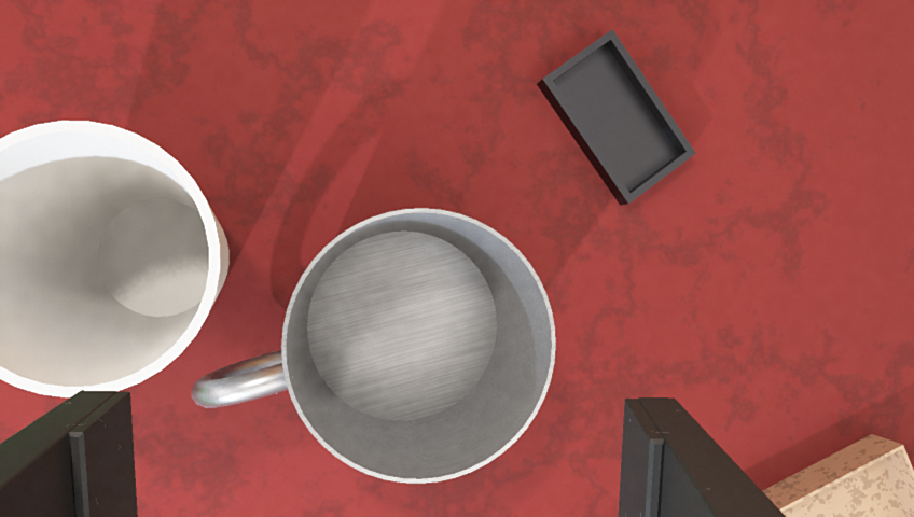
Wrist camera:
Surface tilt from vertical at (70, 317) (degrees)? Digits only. 6
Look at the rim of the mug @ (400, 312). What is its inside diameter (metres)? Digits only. 0.092
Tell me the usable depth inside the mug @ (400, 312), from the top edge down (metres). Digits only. 0.077
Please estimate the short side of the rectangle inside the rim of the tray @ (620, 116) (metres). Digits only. 0.033
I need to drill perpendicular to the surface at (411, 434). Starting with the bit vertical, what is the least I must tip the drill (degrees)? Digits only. 85
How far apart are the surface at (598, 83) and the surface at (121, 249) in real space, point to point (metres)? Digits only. 0.222
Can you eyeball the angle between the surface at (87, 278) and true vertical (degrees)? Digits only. 6
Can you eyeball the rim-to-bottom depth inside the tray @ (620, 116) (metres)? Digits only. 0.008
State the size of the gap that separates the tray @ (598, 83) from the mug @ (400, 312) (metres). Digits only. 0.070
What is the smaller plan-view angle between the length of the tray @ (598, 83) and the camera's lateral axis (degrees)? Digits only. 54
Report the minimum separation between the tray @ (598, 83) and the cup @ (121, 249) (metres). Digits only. 0.152
